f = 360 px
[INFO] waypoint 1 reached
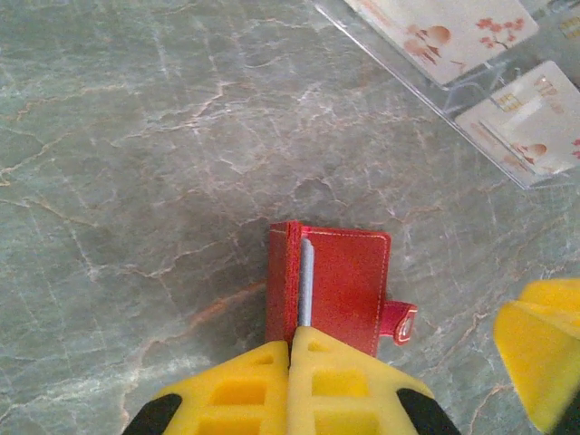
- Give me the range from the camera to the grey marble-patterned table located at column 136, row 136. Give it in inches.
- Around 6.0 inches
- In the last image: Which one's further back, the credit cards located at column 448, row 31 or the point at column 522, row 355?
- The credit cards located at column 448, row 31
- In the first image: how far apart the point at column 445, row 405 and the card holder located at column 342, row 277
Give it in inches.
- Around 5.5 inches
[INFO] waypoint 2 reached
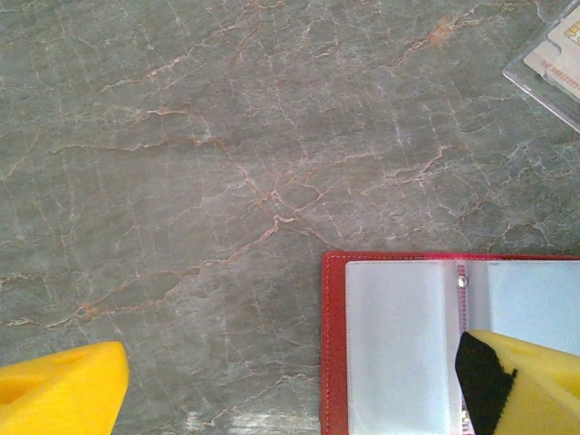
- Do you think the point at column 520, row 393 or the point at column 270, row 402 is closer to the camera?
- The point at column 520, row 393
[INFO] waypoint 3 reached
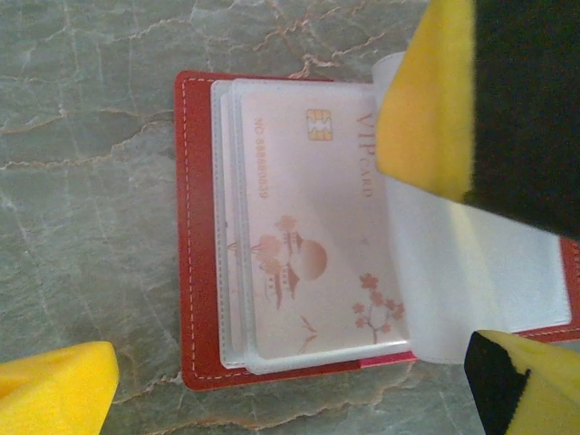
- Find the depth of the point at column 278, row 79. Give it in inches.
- Around 5.3 inches
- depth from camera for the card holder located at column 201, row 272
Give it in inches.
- Around 4.5 inches
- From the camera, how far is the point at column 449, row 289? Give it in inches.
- Around 4.8 inches
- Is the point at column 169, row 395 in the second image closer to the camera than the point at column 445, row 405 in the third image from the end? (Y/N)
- Y
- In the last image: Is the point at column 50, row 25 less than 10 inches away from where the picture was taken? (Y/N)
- Y
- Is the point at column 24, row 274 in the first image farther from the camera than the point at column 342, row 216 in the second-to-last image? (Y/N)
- N
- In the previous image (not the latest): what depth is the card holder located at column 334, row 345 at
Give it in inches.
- Around 8.0 inches
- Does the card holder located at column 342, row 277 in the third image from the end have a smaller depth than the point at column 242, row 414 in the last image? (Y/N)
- N
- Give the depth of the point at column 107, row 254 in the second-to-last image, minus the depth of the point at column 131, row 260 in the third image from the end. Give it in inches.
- 2.2 inches
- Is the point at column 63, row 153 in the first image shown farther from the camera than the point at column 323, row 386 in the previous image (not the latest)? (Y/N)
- N
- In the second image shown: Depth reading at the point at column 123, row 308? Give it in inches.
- Around 8.3 inches
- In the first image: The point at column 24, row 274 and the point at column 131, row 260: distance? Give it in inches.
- Around 1.6 inches
